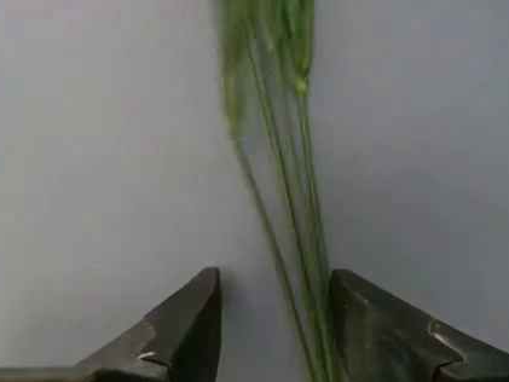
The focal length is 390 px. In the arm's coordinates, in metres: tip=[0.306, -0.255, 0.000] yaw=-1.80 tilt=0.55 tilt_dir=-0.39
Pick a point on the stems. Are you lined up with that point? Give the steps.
Stems: at (312, 363)
Where the gripper would land: (273, 290)
Gap right in the picture ≈ 0.011 m
Gap up in the picture ≈ -0.021 m
Picture right, in the arm's axes = (cos(yaw), sin(yaw)) = (cos(-1.80), sin(-1.80)) = (-0.227, -0.974)
Picture up, in the arm's axes = (-sin(yaw), cos(yaw)) = (0.974, -0.227)
Move = gap right × picture right + gap up × picture up = 0.011 × (-0.227, -0.974) + (-0.021) × (0.974, -0.227) = (-0.023, -0.006) m
Goal = tip + move = (0.306, -0.255) + (-0.023, -0.006) = (0.283, -0.261) m
Length of the move = √((-0.023)² + (-0.006)²) = 0.024 m
Lined up (within 0.02 m)? 0.024 ≥ 0.02, so no
